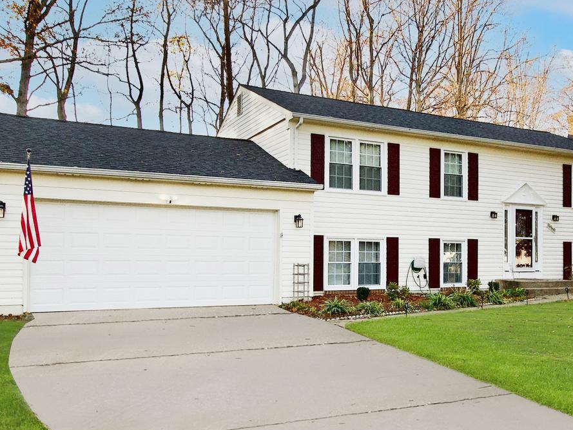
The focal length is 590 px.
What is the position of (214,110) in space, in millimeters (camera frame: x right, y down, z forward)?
(-2947, -4489, 26148)

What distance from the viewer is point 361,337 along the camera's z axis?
8.71 meters

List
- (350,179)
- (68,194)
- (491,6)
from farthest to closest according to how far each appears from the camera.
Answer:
(491,6) → (350,179) → (68,194)

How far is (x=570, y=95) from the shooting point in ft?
89.1

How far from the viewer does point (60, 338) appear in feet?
28.5

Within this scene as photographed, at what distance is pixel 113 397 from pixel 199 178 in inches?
286

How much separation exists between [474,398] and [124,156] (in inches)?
376

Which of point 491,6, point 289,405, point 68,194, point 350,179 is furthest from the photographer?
point 491,6

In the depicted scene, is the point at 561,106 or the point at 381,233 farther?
the point at 561,106

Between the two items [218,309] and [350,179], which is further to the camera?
[350,179]

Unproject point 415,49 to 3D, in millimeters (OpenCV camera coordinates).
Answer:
(5413, -6848, 24063)

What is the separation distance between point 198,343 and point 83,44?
1813 cm

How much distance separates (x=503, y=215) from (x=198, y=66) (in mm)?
15295

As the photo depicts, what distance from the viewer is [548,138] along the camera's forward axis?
17.9m

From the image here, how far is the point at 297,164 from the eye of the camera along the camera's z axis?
562 inches

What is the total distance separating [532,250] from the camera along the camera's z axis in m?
16.7

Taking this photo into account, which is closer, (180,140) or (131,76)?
(180,140)

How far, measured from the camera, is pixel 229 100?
2545cm

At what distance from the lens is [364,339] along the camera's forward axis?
8.54 metres

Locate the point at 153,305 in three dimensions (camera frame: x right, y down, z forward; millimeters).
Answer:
(-2560, 1810, 12220)

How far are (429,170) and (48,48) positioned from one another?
1337 centimetres

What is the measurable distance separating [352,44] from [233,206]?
14277mm

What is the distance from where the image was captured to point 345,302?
40.9 ft
